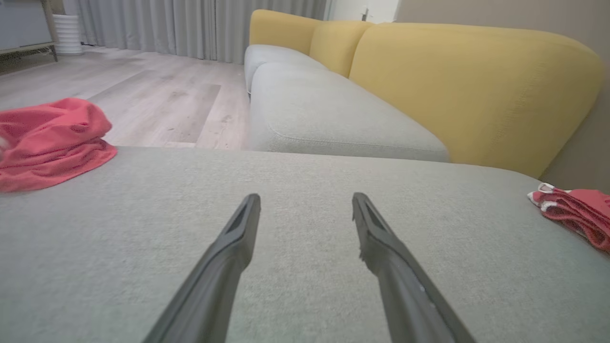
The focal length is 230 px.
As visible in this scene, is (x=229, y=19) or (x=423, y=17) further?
(x=229, y=19)

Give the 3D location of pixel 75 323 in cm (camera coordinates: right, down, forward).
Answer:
(-14.1, 8.7, 13.3)

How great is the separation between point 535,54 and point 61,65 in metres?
3.092

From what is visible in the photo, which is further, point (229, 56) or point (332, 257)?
point (229, 56)

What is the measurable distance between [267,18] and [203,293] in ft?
9.638

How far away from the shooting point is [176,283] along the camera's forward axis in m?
0.165

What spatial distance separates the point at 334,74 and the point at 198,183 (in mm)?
1294

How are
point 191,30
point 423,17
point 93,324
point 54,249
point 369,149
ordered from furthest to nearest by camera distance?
point 191,30, point 423,17, point 369,149, point 54,249, point 93,324

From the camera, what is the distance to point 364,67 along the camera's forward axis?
134.9 centimetres

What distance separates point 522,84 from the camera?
564mm

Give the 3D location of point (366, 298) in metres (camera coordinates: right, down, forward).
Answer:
(0.047, 0.090, 0.178)

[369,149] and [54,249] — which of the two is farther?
[369,149]

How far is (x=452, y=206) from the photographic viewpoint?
30.8 cm

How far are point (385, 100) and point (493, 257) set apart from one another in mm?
1006

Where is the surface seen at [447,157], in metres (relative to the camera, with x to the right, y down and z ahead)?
(0.421, -0.073, 0.685)

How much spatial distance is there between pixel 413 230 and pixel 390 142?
405mm

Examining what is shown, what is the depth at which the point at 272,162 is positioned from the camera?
351 mm

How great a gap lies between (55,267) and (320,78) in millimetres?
1088

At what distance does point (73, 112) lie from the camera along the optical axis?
26.6cm

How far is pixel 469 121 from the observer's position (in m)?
0.683

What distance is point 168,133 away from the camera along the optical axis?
118.1 cm

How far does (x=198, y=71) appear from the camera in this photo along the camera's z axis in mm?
2457

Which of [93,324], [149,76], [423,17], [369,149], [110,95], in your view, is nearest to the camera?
[93,324]
